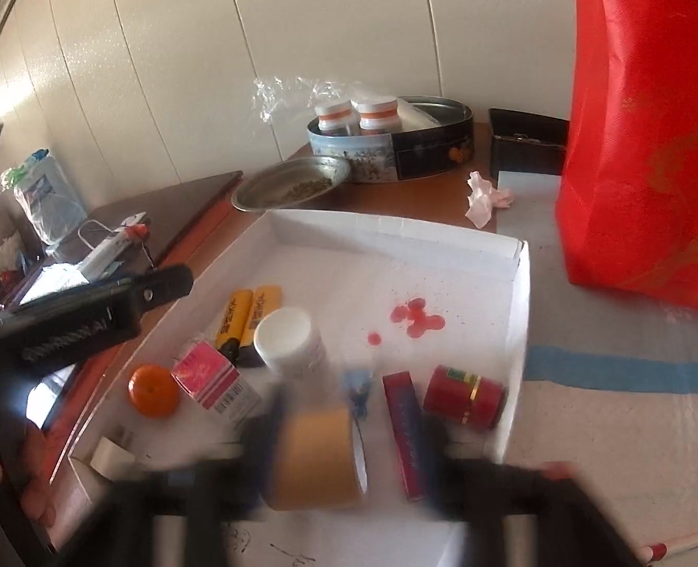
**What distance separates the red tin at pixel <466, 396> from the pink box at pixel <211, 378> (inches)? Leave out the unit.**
5.6

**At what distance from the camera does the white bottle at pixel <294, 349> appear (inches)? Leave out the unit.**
6.3

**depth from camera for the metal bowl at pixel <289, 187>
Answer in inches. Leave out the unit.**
16.9

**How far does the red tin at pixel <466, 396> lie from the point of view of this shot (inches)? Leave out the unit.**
6.0

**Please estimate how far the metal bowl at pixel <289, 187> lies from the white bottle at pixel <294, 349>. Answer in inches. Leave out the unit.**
12.7

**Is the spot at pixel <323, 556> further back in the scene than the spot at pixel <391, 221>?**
no

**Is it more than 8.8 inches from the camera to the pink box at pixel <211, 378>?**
no

